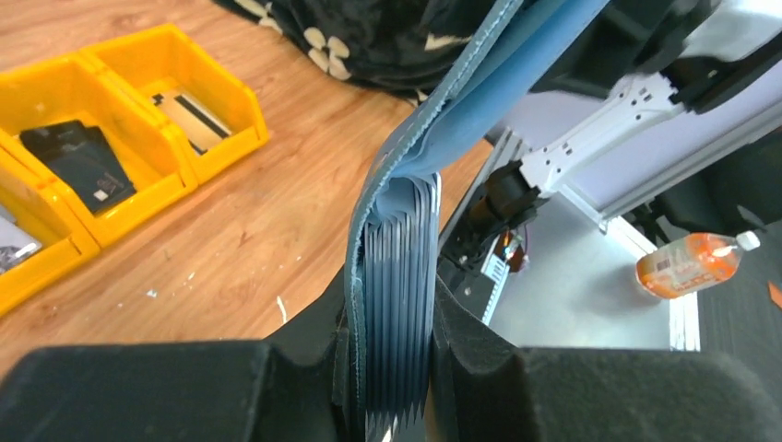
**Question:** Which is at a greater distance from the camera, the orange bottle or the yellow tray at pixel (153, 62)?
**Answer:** the orange bottle

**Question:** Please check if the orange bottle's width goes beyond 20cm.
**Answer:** no

